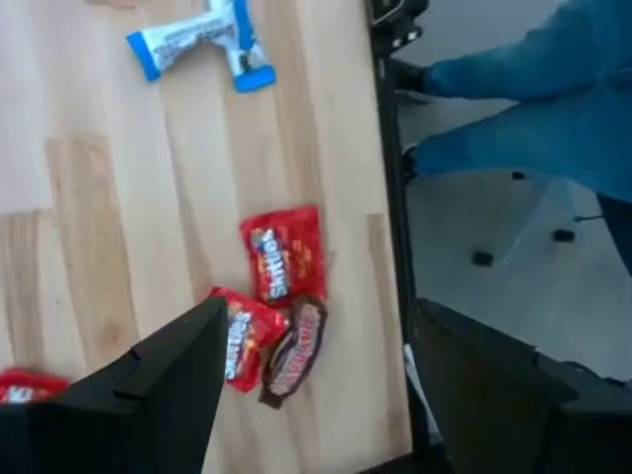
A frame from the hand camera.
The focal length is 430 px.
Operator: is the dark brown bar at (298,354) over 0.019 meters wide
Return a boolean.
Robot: True
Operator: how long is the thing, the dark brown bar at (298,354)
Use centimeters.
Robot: 9.4 centimeters.
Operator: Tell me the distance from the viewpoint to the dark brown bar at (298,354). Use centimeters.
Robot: 33.9 centimeters.
